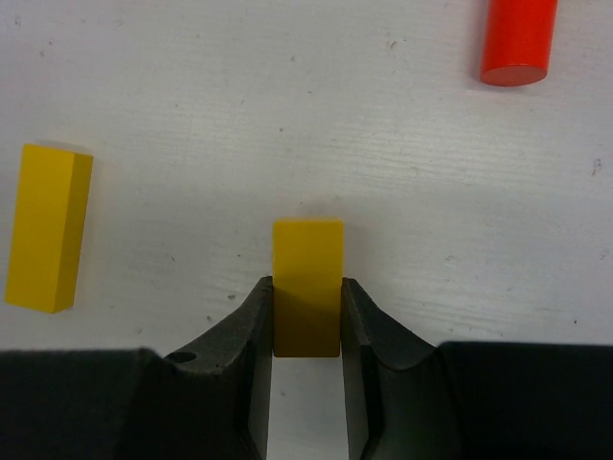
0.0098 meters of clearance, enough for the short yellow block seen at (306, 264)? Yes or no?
No
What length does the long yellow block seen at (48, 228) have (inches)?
Around 2.9 inches long.
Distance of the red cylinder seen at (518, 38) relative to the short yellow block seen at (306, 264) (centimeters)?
~11.1 centimeters
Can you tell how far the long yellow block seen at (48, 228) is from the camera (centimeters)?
It's 16.4 centimeters away.
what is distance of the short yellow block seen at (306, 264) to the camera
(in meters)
Maybe 0.131 meters.
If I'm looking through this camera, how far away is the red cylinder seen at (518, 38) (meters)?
0.134 meters or so.
